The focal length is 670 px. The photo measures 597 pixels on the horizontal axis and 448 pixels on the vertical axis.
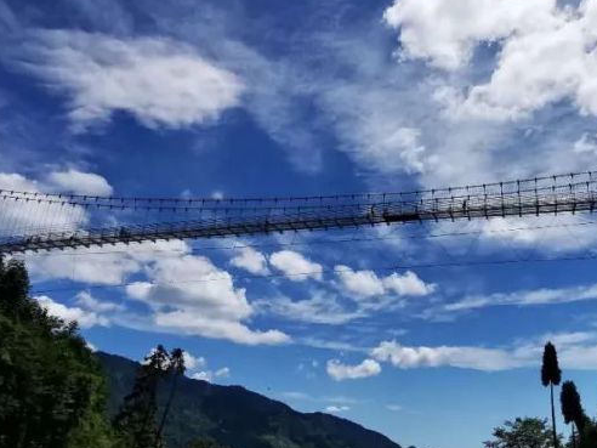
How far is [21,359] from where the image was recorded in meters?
48.3

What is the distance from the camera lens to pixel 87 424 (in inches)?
2425

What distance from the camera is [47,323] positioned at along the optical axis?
7296 centimetres

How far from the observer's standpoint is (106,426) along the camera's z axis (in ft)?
225

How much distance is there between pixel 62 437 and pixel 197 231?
18.1 meters

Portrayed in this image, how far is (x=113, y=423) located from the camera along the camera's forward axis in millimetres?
81756

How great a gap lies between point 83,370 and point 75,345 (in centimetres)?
845

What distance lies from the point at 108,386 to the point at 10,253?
56.5ft

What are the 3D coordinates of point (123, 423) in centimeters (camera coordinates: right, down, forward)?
(-2047, 2392, 8262)

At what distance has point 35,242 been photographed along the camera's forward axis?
66.7 m

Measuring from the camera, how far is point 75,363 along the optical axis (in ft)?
203

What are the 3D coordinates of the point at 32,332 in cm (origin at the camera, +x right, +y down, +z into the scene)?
(-2078, 875, 5663)

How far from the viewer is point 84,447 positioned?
5796cm

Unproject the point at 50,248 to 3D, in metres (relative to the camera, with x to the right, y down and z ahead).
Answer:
(-22.35, 2.41, 65.65)

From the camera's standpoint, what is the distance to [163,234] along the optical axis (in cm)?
5349
